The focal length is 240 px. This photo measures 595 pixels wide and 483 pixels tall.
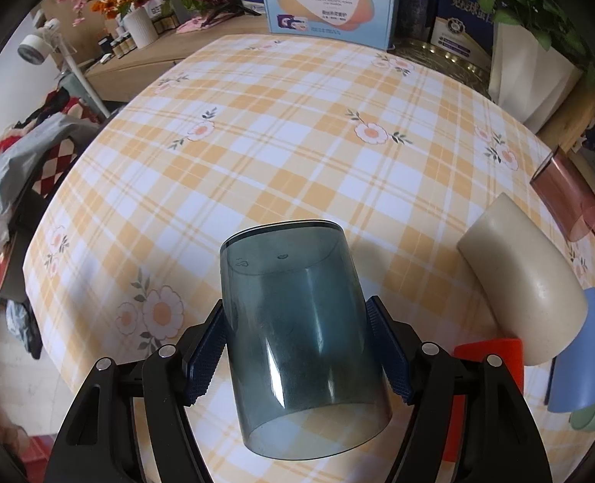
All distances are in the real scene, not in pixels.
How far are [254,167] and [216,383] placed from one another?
163 millimetres

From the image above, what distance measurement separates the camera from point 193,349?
0.072 meters

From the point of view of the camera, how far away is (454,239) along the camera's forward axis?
5.95 inches

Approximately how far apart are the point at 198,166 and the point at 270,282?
0.156 metres

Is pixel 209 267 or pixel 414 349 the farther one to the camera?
pixel 209 267

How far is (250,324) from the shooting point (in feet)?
0.268

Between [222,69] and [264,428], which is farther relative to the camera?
[222,69]

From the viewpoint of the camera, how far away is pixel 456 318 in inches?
5.12

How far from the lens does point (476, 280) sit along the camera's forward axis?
138 millimetres

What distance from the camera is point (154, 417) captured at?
0.041 meters

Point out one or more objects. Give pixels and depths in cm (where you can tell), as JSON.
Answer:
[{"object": "red cup", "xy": [511, 350]}, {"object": "tablecloth", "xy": [301, 151], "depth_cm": 18.8}, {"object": "brown-pink cup", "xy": [566, 197]}, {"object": "smoky blue cup", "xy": [301, 336], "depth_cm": 7.6}, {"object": "cream cup", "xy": [524, 282]}]

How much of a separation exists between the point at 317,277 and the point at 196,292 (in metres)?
0.102

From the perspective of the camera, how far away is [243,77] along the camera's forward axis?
248 millimetres

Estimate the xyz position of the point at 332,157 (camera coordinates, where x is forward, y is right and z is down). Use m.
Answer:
(0.184, 0.028, -0.069)

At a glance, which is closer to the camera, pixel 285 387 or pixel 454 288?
pixel 285 387

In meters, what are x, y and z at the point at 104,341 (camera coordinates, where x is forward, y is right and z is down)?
(0.137, -0.162, 0.083)

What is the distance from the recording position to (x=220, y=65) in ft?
0.901

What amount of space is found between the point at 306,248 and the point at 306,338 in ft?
0.109
